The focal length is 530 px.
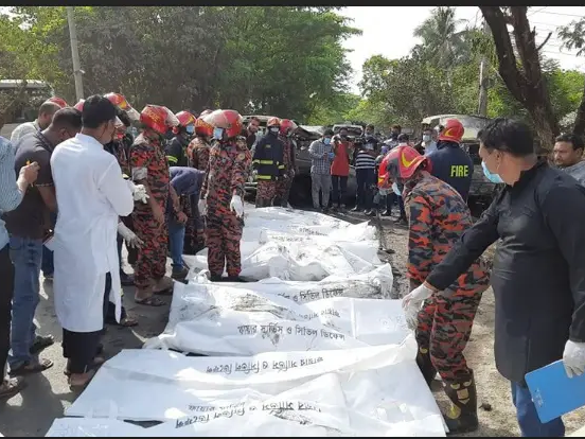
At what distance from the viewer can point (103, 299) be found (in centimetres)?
321

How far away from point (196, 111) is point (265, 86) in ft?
14.6

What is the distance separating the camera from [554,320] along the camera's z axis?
2.22 m

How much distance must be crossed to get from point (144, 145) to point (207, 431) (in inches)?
104

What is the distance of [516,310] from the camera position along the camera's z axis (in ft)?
7.49

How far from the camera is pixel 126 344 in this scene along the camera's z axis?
3929mm

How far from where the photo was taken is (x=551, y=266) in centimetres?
217

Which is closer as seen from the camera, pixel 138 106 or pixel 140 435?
pixel 140 435

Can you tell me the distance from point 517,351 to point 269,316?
183 cm

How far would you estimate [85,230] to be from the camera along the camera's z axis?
306 centimetres

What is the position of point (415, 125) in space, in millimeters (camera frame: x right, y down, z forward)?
(5176, -3942, 22685)

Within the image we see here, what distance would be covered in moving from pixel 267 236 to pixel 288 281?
1481 mm

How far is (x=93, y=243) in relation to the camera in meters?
3.10

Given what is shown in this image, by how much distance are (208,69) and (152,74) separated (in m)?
2.26

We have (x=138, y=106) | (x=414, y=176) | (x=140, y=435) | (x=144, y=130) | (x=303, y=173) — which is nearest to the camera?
(x=140, y=435)

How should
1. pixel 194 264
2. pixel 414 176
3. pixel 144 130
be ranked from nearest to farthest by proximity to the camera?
pixel 414 176 < pixel 144 130 < pixel 194 264

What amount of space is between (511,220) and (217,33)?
20.0m

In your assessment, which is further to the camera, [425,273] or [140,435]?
[425,273]

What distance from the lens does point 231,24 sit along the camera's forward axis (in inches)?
843

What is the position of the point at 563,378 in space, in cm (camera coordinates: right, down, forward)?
(106, 62, 213)

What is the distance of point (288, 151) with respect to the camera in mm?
9255

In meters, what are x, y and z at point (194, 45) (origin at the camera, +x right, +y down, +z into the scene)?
(-3.71, -6.59, 20.07)

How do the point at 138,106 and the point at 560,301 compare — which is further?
the point at 138,106
